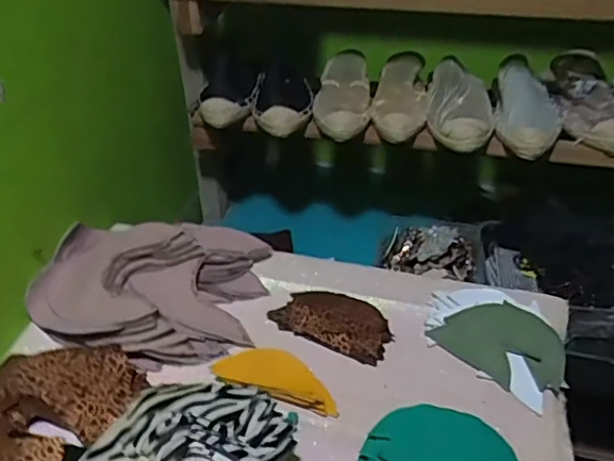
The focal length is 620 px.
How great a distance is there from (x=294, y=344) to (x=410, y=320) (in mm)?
144

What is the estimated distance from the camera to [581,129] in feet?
2.750

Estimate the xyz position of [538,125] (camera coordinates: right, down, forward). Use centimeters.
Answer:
(31.4, -14.2, 85.0)

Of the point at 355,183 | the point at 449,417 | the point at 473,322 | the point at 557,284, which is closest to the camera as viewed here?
the point at 449,417

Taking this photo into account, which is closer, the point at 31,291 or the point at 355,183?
the point at 31,291

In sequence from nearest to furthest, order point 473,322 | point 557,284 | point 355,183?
point 473,322, point 557,284, point 355,183

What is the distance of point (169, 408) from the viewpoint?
1.938ft

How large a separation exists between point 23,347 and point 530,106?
2.352ft

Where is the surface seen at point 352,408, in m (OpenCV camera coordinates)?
(0.048, 0.190, 0.655)

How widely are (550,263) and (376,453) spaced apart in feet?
1.503

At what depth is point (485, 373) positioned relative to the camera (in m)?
0.686

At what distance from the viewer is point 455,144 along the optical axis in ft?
2.651

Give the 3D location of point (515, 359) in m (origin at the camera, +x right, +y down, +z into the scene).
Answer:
(0.231, 0.144, 0.690)

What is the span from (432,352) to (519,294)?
5.19 inches

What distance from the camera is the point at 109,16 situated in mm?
805

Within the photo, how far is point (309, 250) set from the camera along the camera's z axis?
1113mm

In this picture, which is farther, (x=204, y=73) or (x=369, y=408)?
(x=204, y=73)

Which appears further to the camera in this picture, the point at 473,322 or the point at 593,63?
the point at 593,63

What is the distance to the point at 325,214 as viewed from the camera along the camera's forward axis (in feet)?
3.603

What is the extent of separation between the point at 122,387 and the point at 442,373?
1.147 feet

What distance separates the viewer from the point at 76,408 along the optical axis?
626mm

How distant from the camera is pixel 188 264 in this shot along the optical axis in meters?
0.752

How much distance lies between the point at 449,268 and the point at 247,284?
345 millimetres
